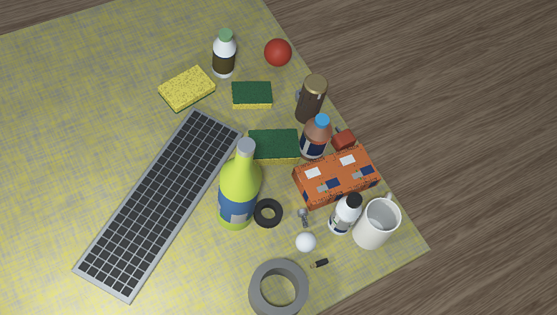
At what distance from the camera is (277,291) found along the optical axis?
1150mm

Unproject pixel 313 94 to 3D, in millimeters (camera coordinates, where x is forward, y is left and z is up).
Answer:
(1223, -74, 132)

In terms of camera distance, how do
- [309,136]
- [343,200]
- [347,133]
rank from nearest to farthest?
[343,200] < [309,136] < [347,133]

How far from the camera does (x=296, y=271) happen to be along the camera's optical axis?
1.124 meters

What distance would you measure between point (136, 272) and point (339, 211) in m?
0.408

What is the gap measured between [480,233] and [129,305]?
138.3cm

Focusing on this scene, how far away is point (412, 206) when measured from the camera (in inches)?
81.57

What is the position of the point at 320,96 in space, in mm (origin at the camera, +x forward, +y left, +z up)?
(1231, -89, 130)

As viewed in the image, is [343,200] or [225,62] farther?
[225,62]

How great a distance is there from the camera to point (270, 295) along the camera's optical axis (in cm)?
114.5

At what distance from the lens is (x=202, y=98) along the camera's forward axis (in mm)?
1330

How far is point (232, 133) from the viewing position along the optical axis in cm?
128.1

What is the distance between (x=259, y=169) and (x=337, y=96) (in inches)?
49.32

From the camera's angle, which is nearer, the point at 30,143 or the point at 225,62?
the point at 30,143

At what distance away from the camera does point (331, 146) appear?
1318 mm

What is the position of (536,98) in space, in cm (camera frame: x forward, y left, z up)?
(237.4, -105.5, 24.3)

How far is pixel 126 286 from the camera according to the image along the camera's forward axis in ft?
3.619

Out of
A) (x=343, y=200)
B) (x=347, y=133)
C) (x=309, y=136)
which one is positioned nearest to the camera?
(x=343, y=200)

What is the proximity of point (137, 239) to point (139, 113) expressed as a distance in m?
0.299

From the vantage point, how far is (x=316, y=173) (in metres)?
1.238

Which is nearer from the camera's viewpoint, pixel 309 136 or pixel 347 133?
pixel 309 136

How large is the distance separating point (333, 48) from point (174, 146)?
4.132ft

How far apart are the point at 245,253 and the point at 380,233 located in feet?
0.896
